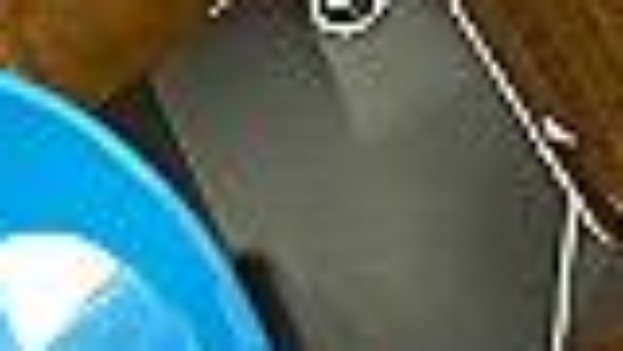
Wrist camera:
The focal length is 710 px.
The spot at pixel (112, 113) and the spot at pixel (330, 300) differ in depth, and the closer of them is the spot at pixel (330, 300).
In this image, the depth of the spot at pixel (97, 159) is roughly 16 cm.
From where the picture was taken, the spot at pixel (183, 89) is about 55 cm away.
